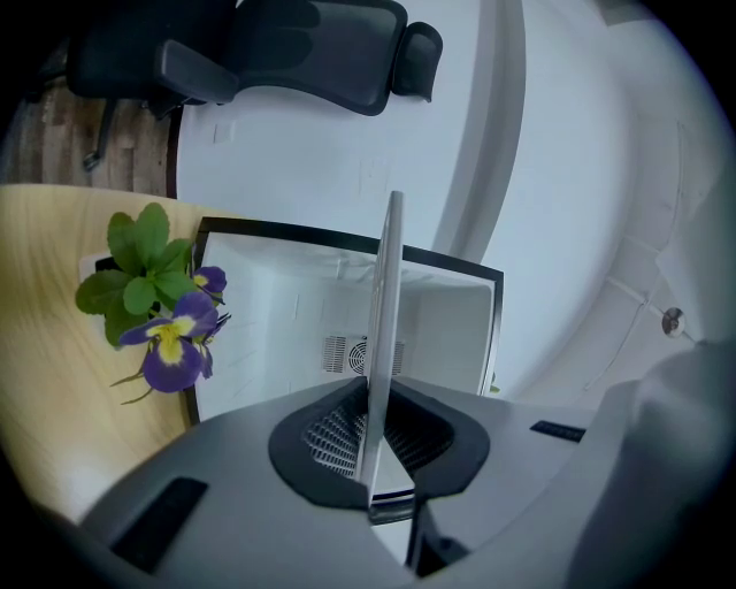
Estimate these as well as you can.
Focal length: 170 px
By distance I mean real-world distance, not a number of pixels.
Q1. Please compute the straight-line distance between the spot at pixel (495, 292) and the spot at pixel (343, 450).
A1. 28.3 centimetres.

Q2. Please compute the straight-line distance between the spot at pixel (237, 368) and the spot at pixel (475, 168).
A2. 97.8 centimetres.

Q3. Please compute the straight-line distance between the spot at pixel (507, 301) and the spot at pixel (450, 297).
A3. 69.9 centimetres.

Q4. How far does the spot at pixel (475, 168) lie from the point of view of this shot?
A4. 55.8 centimetres.

Q5. What's the depth to the spot at pixel (216, 345)?
A5. 19.4 centimetres.

Q6. nearer the camera? the spot at pixel (495, 292) or the spot at pixel (507, 301)
A6. The spot at pixel (495, 292).

Q7. distance camera the spot at pixel (450, 297)
A7. 31.4 centimetres.

